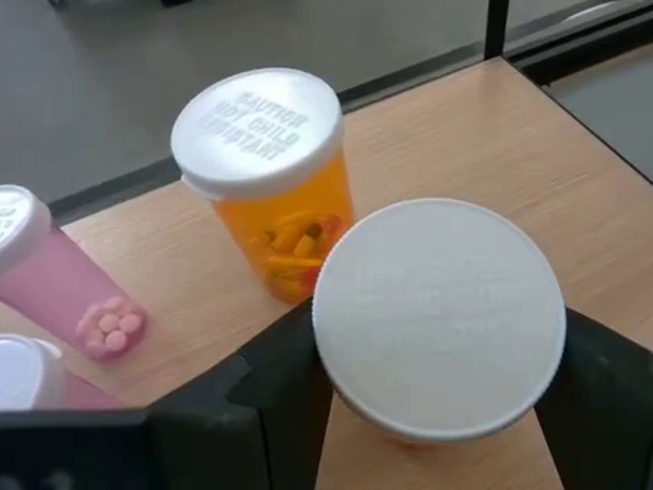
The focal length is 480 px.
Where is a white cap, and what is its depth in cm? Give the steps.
Position in the image: (437, 303)
Opposite edges: (313, 320), (565, 320)
Apparent size = 565 - 313 = 252 px
True size ≈ 4.3 cm
Depth = focal length * true size / apparent size = 480 * 4.3 / 252 = 8.2 cm
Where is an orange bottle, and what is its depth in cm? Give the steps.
Position in the image: (258, 153)
Opposite edges: (223, 219), (342, 126)
Apparent size = sqrt((342 - 223)^2 + (219 - 126)^2) = 151 px
True size ≈ 4.0 cm
Depth = focal length * true size / apparent size = 480 * 4.0 / 151 = 12.7 cm
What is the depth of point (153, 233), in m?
0.192
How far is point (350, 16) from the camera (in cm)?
193.2
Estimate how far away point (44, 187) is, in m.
1.542
